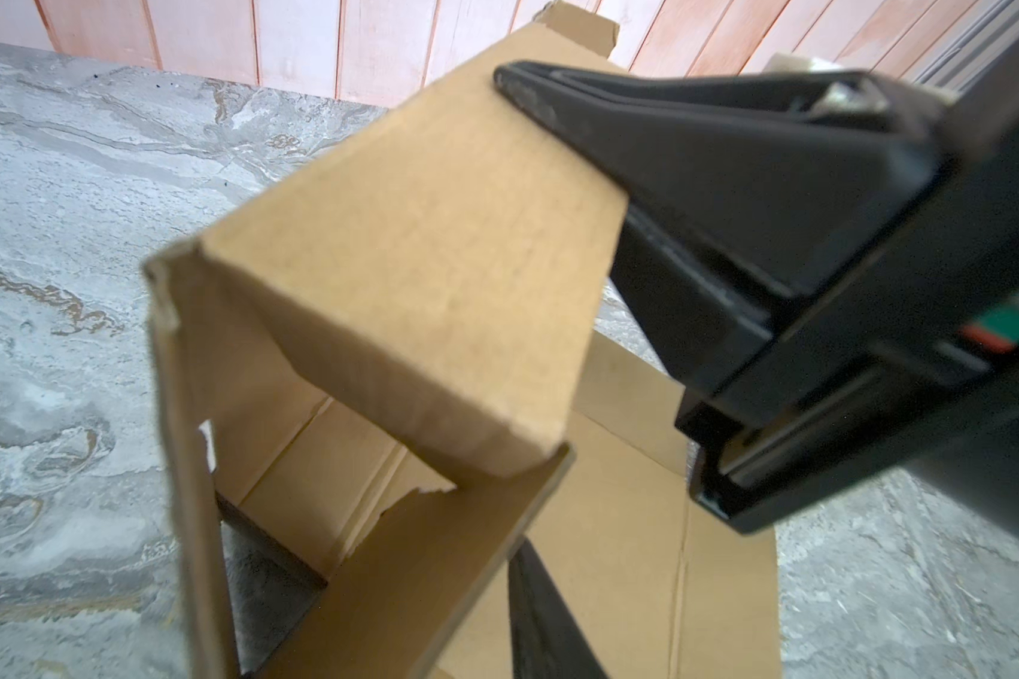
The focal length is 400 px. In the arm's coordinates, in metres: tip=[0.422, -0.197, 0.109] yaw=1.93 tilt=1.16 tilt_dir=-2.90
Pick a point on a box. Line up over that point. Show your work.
Box: pixel (407, 261)
Where the gripper would land: (388, 615)
Error right in the image ≈ -0.023 m (measured parallel to the ground, though from here the point appears right of the landing spot)
Error up in the image ≈ 0.018 m
Image right, in the arm's axes = (cos(yaw), sin(yaw)) = (cos(1.93), sin(1.93)) = (-0.352, 0.936)
Image up, in the arm's axes = (-sin(yaw), cos(yaw)) = (-0.936, -0.352)
Move = error right · image right + error up · image up = -0.023 · (-0.352, 0.936) + 0.018 · (-0.936, -0.352) = (-0.009, -0.028) m
New position = tip + move = (0.422, -0.197) + (-0.009, -0.028) = (0.413, -0.225) m
Distance to move = √((-0.009)² + (-0.028)²) = 0.029 m
Lined up already (within 0.02 m)? 0.029 ≥ 0.02, so no
